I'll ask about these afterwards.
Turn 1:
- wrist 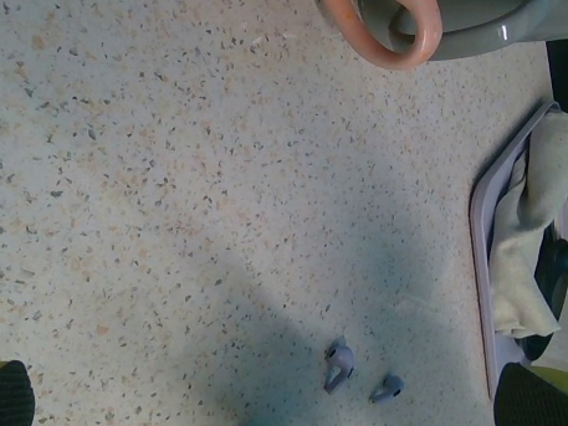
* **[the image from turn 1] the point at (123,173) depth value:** 19.1 cm.
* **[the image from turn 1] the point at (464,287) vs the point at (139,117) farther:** The point at (464,287).
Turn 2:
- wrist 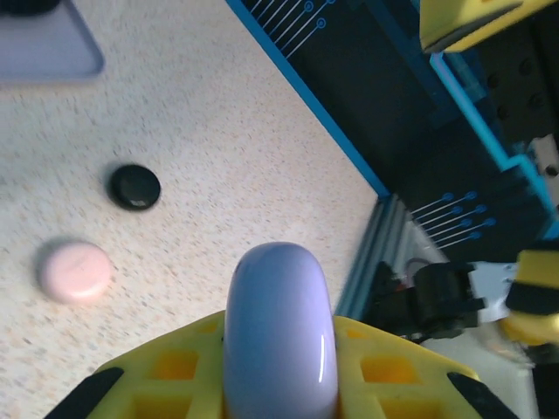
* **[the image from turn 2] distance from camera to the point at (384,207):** 71.1 cm.
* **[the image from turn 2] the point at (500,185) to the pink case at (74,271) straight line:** 70.6 cm.
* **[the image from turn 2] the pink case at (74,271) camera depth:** 25.6 cm.
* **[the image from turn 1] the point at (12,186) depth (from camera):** 16.1 cm.
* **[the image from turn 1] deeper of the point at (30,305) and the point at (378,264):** The point at (378,264).
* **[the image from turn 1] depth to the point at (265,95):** 24.2 cm.
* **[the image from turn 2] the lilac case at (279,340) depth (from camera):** 5.4 cm.
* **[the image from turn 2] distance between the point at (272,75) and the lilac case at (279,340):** 61.1 cm.
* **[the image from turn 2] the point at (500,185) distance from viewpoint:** 64.7 cm.
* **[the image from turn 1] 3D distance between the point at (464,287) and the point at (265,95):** 30.9 cm.
